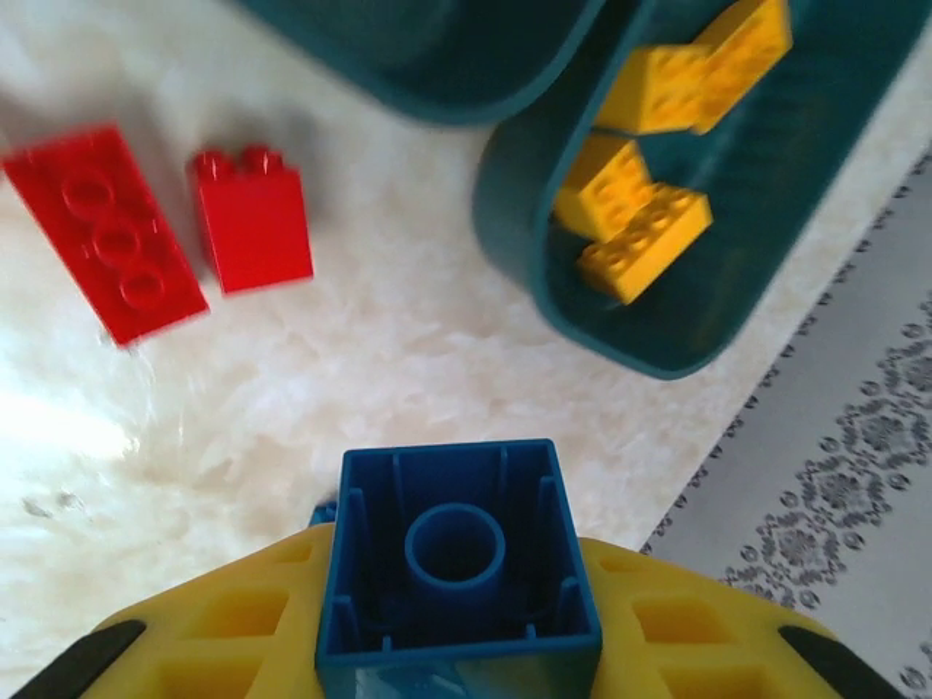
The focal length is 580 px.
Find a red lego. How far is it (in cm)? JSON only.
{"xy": [79, 182], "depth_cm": 16.5}
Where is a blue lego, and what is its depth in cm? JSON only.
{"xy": [457, 597], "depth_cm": 7.7}
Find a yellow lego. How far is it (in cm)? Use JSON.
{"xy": [606, 188], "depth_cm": 23.9}
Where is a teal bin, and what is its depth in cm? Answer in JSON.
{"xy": [765, 166], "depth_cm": 30.6}
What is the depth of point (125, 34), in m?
0.173
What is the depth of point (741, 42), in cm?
27.1
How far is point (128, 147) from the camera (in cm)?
18.5
